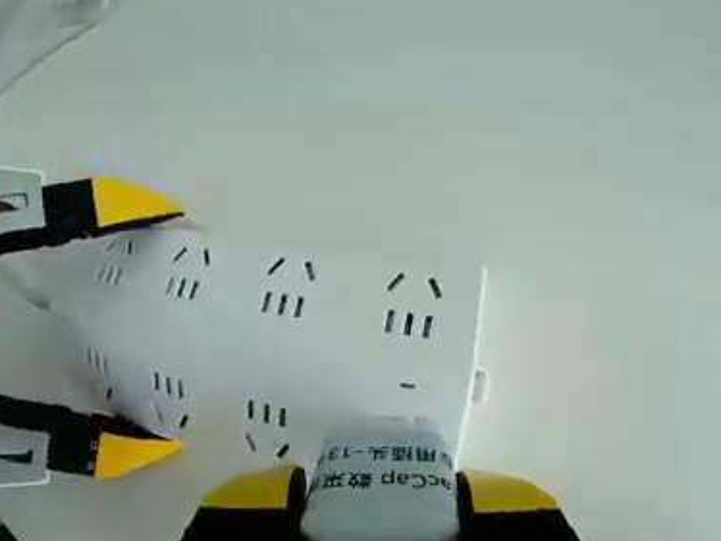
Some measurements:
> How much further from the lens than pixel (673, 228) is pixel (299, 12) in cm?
5.4
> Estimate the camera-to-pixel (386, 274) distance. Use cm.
14.3
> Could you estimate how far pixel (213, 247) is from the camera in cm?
15.5
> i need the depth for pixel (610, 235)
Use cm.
15.0
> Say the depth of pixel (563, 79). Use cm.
16.5
